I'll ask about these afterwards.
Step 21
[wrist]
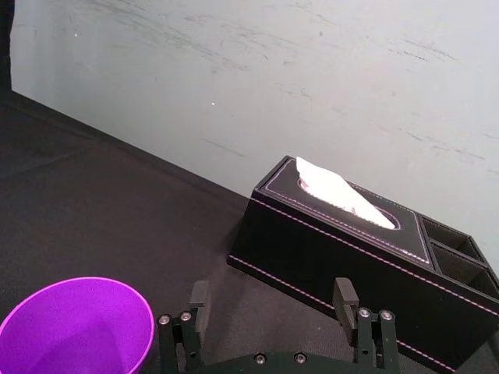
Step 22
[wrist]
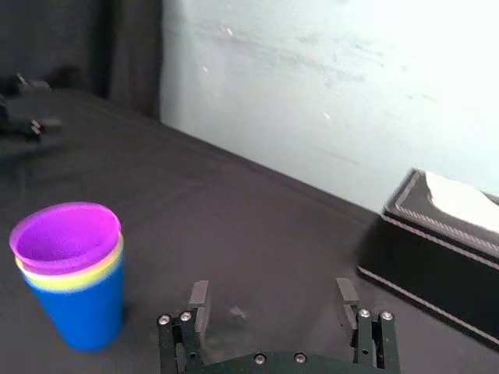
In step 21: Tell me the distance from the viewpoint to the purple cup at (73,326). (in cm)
17.4 cm.
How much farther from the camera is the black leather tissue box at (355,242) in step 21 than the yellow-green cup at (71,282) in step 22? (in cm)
7.9 cm.
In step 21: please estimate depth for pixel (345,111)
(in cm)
61.2 cm.
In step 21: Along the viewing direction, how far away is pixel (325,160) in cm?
66.2 cm.
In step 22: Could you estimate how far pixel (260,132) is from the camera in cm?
85.8 cm.
